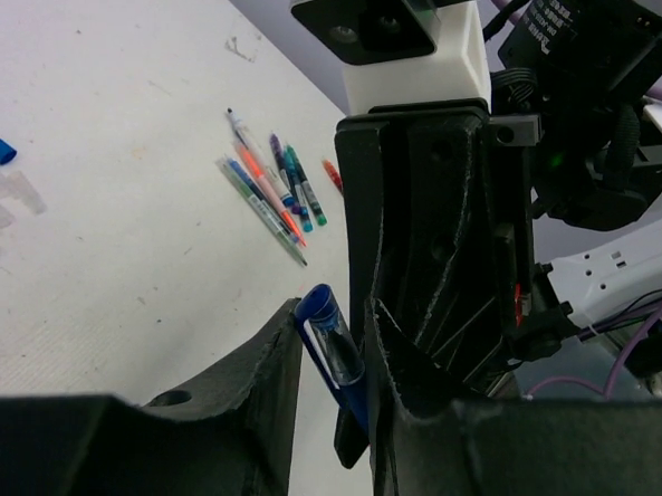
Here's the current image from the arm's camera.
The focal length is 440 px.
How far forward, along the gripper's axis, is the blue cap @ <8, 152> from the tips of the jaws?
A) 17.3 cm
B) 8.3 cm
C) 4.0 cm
A)
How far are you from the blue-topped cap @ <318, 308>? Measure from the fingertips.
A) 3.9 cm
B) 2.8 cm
B)
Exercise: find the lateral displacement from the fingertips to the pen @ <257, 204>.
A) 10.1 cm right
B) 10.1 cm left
B)
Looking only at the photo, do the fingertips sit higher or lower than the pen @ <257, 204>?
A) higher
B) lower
B)
